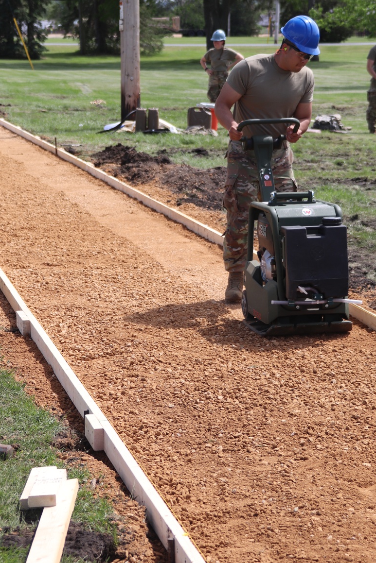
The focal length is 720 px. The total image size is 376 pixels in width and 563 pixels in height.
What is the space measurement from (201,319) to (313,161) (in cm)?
737

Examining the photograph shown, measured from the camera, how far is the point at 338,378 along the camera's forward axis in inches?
189

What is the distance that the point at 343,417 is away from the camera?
4.30 metres

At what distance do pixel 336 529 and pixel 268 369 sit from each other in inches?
68.3

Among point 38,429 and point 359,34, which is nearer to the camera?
point 38,429

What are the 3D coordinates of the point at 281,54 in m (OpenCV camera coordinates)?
(0.70, -1.70, 5.35)

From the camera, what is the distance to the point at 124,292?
6.61 m

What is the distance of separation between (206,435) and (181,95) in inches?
856

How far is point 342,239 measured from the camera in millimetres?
5158

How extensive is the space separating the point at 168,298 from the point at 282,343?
4.73 feet

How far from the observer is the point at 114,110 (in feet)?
67.2

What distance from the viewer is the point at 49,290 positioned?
6.66 meters

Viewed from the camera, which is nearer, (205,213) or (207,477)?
(207,477)

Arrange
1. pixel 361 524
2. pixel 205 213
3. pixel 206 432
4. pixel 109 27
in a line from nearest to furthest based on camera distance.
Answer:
1. pixel 361 524
2. pixel 206 432
3. pixel 205 213
4. pixel 109 27

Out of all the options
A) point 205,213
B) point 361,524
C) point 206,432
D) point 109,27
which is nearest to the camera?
point 361,524

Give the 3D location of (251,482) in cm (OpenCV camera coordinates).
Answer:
(32, 101, 367)

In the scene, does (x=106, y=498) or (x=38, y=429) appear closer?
(x=106, y=498)

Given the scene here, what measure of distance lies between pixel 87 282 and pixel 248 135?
2208 millimetres

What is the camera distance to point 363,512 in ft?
11.1

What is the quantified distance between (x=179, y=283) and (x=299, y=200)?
1.70 metres

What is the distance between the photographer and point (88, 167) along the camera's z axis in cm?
1211

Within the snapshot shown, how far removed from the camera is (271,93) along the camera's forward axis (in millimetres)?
5515

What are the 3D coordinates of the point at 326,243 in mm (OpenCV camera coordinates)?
(985, -273, 5122)
